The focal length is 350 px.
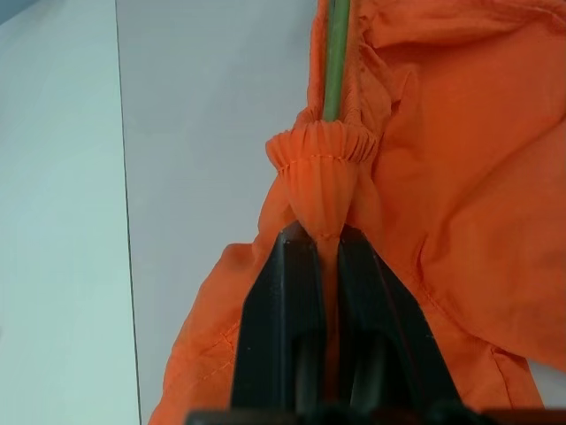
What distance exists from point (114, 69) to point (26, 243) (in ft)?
0.756

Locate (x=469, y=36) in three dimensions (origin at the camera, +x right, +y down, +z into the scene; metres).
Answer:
(0.125, -0.118, 0.230)

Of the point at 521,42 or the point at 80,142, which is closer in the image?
the point at 521,42

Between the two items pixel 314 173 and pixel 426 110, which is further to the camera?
pixel 426 110

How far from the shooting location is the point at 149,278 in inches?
11.79

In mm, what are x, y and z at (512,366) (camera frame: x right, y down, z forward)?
(113, 76, 170)

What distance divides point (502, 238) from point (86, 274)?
33.7 cm

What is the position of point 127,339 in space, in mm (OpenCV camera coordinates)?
(-127, 104, 284)

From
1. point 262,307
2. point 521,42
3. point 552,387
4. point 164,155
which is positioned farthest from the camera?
point 164,155

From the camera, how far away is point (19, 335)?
0.327 m

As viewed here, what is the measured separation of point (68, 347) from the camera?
0.990 feet

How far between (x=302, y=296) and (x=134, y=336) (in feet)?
0.876

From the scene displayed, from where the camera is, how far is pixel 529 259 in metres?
0.181

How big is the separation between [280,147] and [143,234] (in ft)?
0.892

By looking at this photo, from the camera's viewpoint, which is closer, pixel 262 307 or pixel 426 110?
pixel 262 307

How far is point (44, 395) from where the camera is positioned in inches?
11.45

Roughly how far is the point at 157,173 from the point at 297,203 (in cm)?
29.4

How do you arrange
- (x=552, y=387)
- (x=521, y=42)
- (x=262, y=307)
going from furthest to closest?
1. (x=521, y=42)
2. (x=552, y=387)
3. (x=262, y=307)

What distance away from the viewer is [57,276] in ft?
1.107

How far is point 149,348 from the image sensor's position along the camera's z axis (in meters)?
0.274

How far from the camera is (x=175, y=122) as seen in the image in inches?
14.15

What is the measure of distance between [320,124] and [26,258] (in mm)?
401

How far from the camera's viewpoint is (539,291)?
174 millimetres
